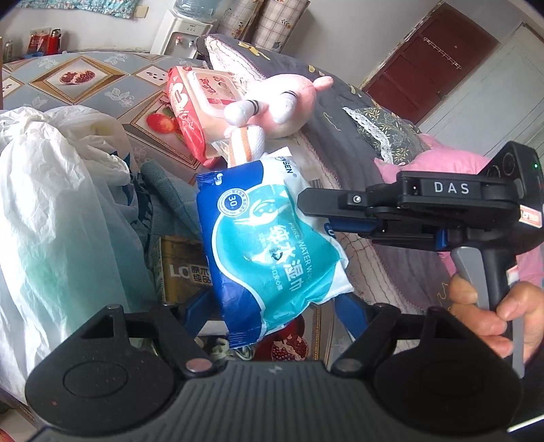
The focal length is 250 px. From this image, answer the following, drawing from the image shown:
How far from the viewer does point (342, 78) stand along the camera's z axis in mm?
2323

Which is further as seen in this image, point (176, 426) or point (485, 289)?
point (485, 289)

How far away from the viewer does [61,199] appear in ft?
0.303

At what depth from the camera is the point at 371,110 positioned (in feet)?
1.983

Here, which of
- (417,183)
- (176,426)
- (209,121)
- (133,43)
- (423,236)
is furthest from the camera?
(133,43)

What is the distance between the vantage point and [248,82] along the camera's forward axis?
13.96 inches

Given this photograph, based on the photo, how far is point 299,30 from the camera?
160.1 cm

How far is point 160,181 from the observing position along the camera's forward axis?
22.1 cm

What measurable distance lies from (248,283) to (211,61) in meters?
0.547

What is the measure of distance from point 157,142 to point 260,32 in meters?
1.694

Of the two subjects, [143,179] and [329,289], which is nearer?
[329,289]

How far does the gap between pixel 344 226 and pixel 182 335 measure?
138 millimetres

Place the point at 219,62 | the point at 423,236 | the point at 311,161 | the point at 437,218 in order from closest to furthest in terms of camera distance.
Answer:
the point at 437,218
the point at 423,236
the point at 311,161
the point at 219,62

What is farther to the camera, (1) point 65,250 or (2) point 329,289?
(2) point 329,289

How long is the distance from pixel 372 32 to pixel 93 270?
2.863 metres

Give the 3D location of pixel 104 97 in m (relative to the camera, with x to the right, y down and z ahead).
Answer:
(-0.250, -0.200, 0.274)

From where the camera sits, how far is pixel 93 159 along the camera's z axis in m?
0.136

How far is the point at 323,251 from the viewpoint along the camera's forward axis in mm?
154

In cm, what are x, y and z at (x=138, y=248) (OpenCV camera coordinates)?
(-8.9, 1.0, 15.0)

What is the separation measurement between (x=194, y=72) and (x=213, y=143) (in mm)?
145

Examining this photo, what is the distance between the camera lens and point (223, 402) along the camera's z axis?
0.048 metres

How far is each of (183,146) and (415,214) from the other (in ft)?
0.927

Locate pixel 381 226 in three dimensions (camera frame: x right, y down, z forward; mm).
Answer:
(86, -5, 190)
